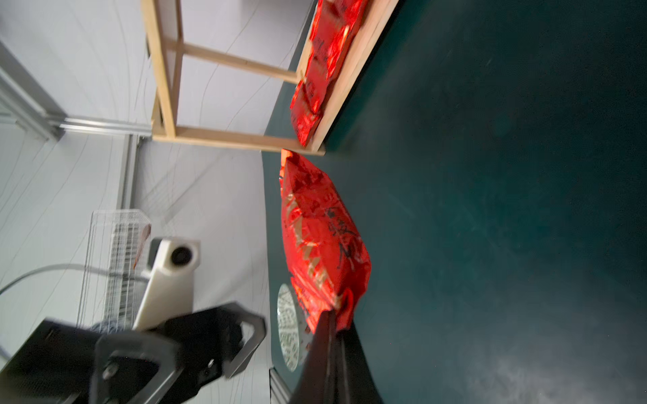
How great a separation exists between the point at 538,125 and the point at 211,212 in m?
0.812

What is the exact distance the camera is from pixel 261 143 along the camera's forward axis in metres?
0.340

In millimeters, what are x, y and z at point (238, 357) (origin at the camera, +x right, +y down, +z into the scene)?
(-87, 146, 222)

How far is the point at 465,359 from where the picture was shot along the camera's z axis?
16.6cm

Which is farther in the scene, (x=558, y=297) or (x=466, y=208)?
(x=466, y=208)

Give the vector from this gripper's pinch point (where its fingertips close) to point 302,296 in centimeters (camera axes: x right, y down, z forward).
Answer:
(-1.2, -1.0, 0.6)

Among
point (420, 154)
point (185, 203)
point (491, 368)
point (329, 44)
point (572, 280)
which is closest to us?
point (572, 280)

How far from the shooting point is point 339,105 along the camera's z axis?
0.302m

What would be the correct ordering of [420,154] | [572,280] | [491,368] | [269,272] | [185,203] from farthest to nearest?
[185,203] > [269,272] > [420,154] > [491,368] > [572,280]

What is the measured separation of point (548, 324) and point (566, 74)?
0.129 meters

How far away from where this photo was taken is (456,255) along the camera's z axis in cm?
17.4

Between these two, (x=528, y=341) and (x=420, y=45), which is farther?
(x=420, y=45)

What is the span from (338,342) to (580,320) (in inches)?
5.21

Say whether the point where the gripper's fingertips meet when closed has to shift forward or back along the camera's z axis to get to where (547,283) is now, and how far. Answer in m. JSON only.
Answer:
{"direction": "forward", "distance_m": 0.032}

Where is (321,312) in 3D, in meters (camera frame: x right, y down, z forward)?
(-0.002, 0.041, 0.087)

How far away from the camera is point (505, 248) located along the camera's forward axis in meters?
0.146

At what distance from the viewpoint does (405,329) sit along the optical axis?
0.708 ft

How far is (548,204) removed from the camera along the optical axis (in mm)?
128

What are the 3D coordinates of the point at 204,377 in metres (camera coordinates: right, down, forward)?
(-0.117, 0.160, 0.215)

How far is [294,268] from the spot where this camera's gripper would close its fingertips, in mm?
27

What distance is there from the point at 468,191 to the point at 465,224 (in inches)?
0.90

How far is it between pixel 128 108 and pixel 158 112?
0.539 m

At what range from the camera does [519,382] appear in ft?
0.449

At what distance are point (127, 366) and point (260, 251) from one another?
0.626 m

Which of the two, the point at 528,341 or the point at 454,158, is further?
the point at 454,158

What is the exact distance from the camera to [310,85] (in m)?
0.333

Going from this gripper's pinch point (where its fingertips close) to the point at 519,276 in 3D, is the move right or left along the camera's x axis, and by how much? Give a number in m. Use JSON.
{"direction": "right", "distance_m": 0.117}
